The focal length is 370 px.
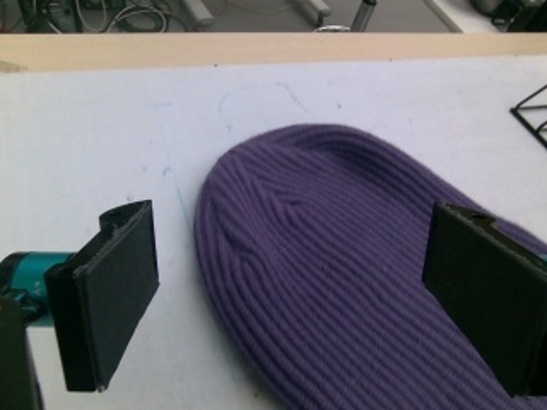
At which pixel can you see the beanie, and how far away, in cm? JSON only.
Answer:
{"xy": [337, 238], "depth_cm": 23.3}

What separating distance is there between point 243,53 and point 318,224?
0.772 ft

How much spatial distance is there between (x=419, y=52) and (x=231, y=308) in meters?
0.41

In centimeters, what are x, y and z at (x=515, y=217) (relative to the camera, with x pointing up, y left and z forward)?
(-1.0, -19.7, 31.2)

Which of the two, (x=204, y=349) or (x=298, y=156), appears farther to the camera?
(x=298, y=156)

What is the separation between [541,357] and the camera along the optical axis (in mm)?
68

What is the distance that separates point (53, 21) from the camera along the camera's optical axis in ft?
3.88

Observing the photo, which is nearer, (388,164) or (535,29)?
(388,164)

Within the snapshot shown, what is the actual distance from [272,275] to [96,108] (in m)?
0.19

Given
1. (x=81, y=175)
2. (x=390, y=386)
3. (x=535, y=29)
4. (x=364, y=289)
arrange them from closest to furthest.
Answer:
(x=390, y=386)
(x=364, y=289)
(x=81, y=175)
(x=535, y=29)

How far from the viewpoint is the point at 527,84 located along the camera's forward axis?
450mm

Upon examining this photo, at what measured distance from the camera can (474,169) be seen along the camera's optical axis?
336 millimetres

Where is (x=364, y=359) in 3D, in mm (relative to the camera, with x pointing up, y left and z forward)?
(-80, -47, 195)

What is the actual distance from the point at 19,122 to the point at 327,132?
21.8cm

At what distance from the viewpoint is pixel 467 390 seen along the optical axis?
0.647ft

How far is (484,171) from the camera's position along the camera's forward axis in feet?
1.10

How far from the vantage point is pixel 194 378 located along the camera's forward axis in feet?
0.61

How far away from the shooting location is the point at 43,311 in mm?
69
